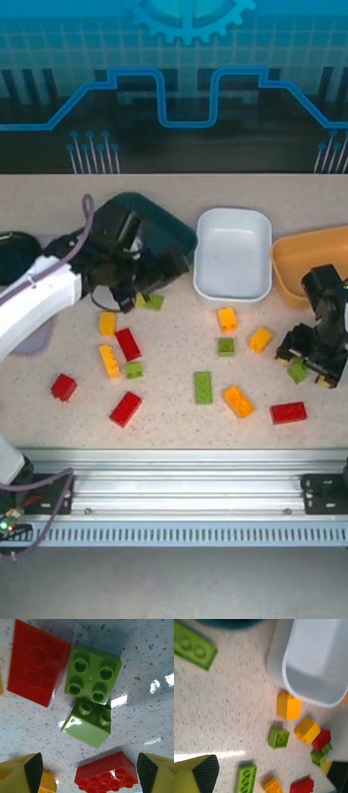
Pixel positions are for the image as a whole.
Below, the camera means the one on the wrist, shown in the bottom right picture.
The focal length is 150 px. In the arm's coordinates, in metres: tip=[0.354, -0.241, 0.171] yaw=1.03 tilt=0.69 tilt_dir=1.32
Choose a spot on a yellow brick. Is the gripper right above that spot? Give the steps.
Yellow brick: pixel (289, 706)
Where the gripper would land: (214, 706)
Gap right in the picture ≈ 0.109 m
Gap up in the picture ≈ -0.010 m
Picture right, in the arm's axes = (cos(yaw), sin(yaw)) = (cos(1.03), sin(1.03)) = (0.515, 0.857)
Picture up, in the arm's axes = (-sin(yaw), cos(yaw)) = (-0.857, 0.515)
Move = gap right × picture right + gap up × picture up = 0.109 × (0.515, 0.857) + (-0.010) × (-0.857, 0.515) = (0.065, 0.088) m
New position = tip + move = (0.354, -0.241) + (0.065, 0.088) = (0.419, -0.153) m
Length of the move = √(0.065² + 0.088²) = 0.109 m
Lined up (within 0.02 m)? 0.109 ≥ 0.02, so no
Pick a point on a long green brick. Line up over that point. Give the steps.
Long green brick: pixel (185, 647)
Where the gripper would land: (214, 706)
Gap right in the picture ≈ -0.025 m
Gap up in the picture ≈ 0.078 m
Picture right, in the arm's axes = (cos(yaw), sin(yaw)) = (cos(1.03), sin(1.03)) = (0.515, 0.857)
Picture up, in the arm's axes = (-sin(yaw), cos(yaw)) = (-0.857, 0.515)
Move = gap right × picture right + gap up × picture up = -0.025 × (0.515, 0.857) + 0.078 × (-0.857, 0.515) = (-0.080, 0.019) m
New position = tip + move = (0.354, -0.241) + (-0.080, 0.019) = (0.274, -0.222) m
Length of the move = √((-0.080)² + 0.019²) = 0.082 m
Lined up to begin with (within 0.02 m)? 0.082 ≥ 0.02, so no
